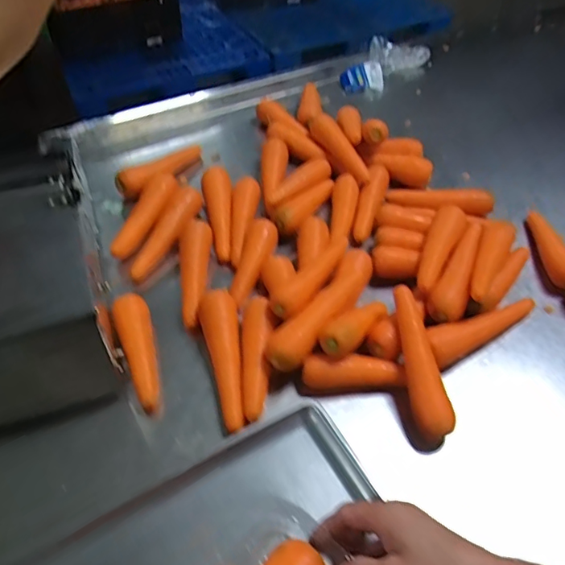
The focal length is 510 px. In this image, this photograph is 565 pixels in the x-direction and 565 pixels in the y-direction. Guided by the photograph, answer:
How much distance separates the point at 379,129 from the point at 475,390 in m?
0.463

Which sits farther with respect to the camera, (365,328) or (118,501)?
(365,328)

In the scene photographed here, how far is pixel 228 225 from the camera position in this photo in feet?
2.561

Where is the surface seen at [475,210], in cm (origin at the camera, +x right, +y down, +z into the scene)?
(31.4, -11.7, 83.0)

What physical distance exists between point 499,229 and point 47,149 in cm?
69.1

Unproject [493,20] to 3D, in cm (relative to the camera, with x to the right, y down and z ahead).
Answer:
(52.9, -65.6, 127.5)

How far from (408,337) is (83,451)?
402mm

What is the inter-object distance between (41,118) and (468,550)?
2.989 feet

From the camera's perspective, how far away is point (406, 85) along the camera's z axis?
1.131m

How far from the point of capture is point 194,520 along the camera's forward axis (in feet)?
1.420

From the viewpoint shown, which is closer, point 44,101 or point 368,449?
point 368,449

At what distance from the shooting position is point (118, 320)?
64.7 centimetres

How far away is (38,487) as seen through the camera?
0.554 meters

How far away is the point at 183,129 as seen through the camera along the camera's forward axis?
1006mm

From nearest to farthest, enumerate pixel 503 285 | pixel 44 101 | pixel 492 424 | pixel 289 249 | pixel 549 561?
pixel 549 561 < pixel 492 424 < pixel 503 285 < pixel 289 249 < pixel 44 101

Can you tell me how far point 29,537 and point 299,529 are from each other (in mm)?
287

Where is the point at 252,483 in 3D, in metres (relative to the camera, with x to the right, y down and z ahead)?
(-0.027, 0.180, 0.455)

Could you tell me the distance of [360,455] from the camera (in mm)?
602

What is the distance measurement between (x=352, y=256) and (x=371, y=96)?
60.0cm

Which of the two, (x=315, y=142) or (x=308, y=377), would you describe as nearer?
(x=308, y=377)

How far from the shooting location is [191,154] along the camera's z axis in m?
0.910

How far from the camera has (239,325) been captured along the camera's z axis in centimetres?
66.1

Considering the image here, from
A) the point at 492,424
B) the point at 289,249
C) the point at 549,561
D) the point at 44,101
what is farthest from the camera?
the point at 44,101
